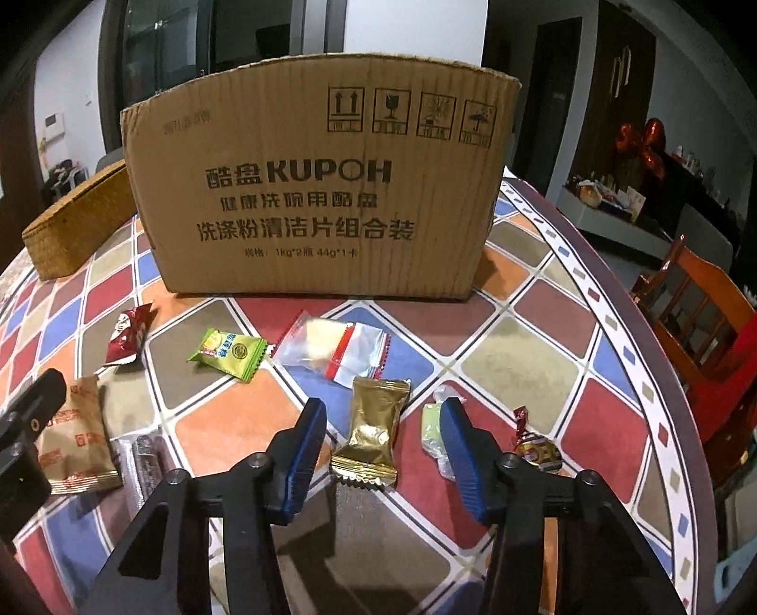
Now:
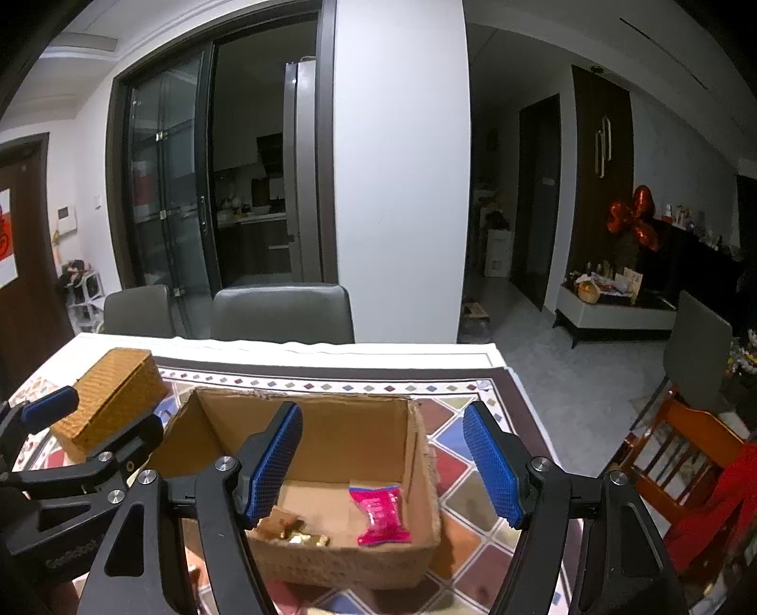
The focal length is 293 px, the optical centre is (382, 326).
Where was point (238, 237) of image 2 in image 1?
hidden
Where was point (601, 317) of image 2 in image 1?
[600, 224]
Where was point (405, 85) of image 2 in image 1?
out of view
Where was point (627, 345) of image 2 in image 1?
[623, 263]
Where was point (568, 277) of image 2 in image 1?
[571, 180]
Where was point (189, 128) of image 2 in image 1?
[190, 14]
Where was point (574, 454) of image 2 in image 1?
hidden
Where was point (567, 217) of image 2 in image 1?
[575, 127]
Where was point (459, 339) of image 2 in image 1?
hidden
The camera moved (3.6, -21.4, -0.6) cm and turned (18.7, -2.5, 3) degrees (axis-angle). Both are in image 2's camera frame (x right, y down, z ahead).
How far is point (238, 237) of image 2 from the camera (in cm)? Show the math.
Same point in image 1: hidden, so can't triangulate
Depth by eye ≈ 312.7 cm
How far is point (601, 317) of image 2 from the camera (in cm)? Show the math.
Same point in image 1: (600, 224)
Lens distortion: too large to triangulate
Depth by eye ≈ 175.3 cm
